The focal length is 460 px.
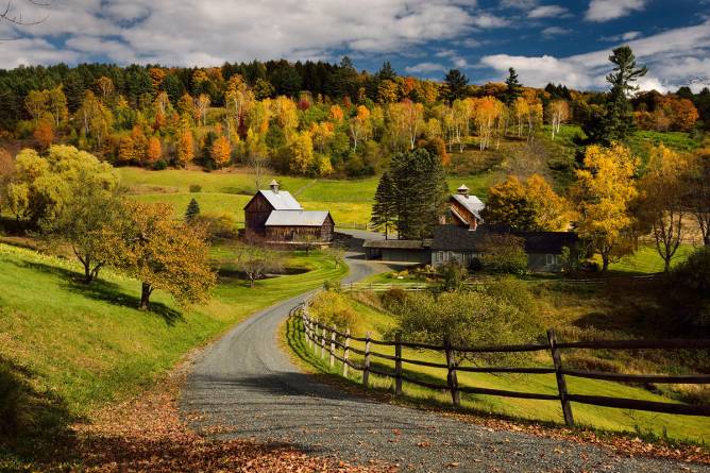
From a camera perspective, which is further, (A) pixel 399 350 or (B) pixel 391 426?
(A) pixel 399 350

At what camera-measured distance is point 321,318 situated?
37.2 m

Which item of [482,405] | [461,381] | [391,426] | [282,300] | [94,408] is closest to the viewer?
[391,426]

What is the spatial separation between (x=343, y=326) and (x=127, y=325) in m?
17.0

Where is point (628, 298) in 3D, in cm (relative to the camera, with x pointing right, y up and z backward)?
(3011, -678, -5112)

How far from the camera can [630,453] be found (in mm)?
7773

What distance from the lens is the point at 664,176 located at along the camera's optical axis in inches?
2175

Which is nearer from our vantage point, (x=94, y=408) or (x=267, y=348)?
(x=94, y=408)

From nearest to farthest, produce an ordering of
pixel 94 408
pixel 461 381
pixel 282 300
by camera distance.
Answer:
pixel 94 408 < pixel 461 381 < pixel 282 300

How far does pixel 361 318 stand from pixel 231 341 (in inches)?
674

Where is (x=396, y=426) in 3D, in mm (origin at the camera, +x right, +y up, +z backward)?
(931, -4219, -10305)

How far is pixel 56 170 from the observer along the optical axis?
2329 inches

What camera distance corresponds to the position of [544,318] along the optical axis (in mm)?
48656

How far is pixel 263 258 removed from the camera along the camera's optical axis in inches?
2429

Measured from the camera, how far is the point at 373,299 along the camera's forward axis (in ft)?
174

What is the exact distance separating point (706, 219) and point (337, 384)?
171 feet

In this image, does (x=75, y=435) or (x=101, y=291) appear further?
(x=101, y=291)

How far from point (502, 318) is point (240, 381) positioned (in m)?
16.7

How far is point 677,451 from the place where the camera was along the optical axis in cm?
789

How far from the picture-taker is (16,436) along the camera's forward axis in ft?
29.7

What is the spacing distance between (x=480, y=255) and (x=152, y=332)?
49012mm

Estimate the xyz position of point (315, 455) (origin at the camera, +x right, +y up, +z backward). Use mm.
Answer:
(-722, -3968, -8422)

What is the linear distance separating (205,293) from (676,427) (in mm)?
27602
